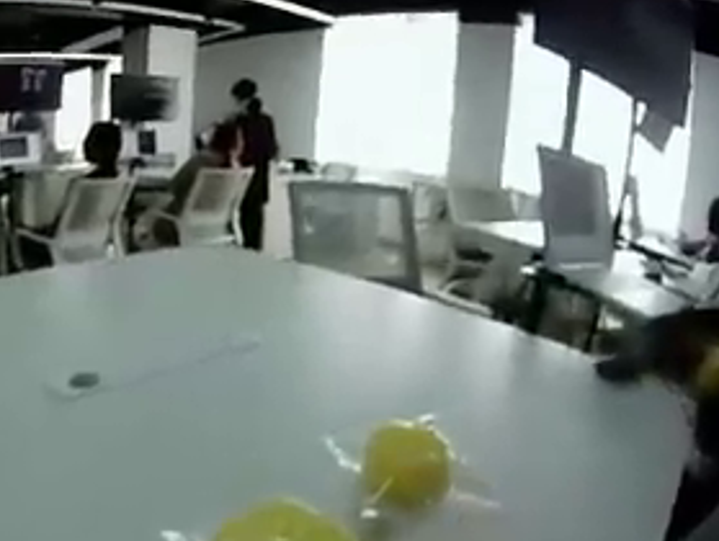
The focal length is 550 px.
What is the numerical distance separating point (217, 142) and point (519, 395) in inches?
110.78

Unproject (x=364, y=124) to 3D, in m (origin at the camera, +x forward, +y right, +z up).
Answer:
(5.509, 0.088, 1.507)

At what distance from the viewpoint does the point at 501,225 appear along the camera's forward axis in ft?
8.85

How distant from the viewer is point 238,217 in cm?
352.4

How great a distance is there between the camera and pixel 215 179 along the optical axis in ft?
9.84

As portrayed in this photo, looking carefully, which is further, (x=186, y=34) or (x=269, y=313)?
(x=186, y=34)

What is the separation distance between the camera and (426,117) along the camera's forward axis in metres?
5.12

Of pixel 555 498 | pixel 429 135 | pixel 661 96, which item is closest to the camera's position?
pixel 555 498

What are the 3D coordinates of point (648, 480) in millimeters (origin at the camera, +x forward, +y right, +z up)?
(515, 332, -210)

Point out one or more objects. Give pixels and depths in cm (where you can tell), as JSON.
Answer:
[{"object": "round cable port", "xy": [86, 382]}, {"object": "rounder block", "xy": [408, 462], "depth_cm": 43.0}]

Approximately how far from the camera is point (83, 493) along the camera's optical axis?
372 mm

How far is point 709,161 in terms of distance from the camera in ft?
12.17

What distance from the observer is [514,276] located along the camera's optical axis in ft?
7.75

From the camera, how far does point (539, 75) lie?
14.690 feet

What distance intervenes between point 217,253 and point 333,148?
4628 mm

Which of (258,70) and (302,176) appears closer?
(302,176)

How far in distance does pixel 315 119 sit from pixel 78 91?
310.2cm

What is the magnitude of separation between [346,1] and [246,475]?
567.0 cm
